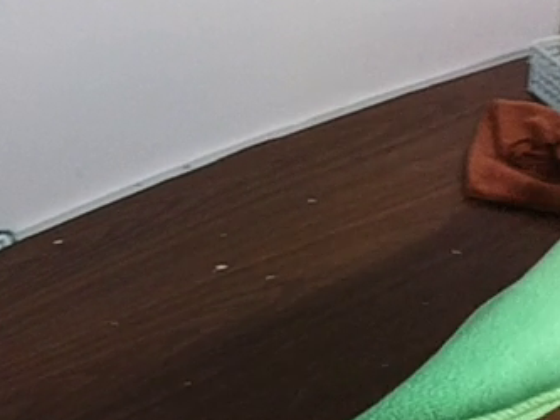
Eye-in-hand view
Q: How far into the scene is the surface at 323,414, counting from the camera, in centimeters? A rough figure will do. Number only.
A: 46
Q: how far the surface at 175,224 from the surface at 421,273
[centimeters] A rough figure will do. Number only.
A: 29
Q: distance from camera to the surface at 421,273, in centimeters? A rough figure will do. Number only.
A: 57
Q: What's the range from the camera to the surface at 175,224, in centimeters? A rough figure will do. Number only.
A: 66
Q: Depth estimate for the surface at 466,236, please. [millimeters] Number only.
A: 600
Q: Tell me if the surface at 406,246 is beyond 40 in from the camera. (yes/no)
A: no
